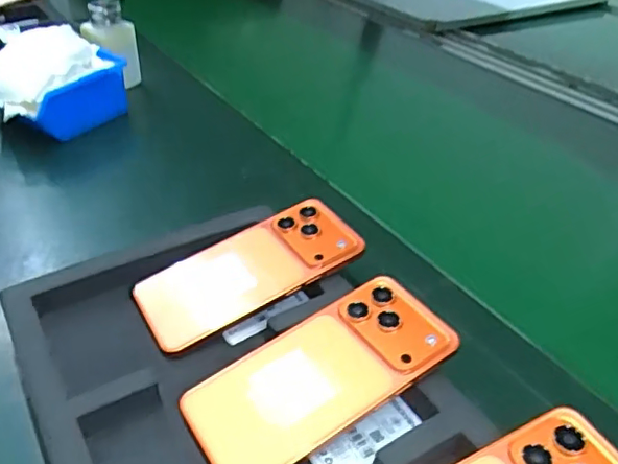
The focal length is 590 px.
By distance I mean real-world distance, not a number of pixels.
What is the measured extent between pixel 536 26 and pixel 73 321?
3.618 feet

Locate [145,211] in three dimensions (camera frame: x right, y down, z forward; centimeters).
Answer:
(-16.8, -2.1, 59.2)

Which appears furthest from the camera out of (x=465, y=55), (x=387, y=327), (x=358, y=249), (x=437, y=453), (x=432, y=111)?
(x=432, y=111)

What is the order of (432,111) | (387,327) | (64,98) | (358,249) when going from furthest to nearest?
(432,111), (64,98), (358,249), (387,327)

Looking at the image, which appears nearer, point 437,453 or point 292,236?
point 437,453

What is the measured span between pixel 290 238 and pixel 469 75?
655 mm

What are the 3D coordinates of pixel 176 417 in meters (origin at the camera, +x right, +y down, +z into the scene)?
(-0.079, 0.111, 0.348)

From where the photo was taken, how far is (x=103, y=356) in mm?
375

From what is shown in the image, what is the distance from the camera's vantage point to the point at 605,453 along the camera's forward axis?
1.005ft

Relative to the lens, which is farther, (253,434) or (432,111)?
(432,111)

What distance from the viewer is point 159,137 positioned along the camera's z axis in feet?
2.29

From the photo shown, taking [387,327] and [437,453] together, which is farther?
[387,327]

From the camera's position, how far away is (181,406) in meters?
0.35

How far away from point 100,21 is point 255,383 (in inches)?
21.38

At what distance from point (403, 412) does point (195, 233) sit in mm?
211

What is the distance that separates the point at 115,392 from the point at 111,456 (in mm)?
37

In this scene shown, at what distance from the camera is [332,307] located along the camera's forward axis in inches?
15.63

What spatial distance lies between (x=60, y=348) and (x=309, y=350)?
0.16 metres

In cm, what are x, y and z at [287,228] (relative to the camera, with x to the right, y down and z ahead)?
(-1.7, -0.3, 46.1)

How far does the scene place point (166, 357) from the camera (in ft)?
1.26

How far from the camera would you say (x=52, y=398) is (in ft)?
1.09

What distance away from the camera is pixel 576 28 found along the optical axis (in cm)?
121.7

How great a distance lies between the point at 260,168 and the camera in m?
0.64
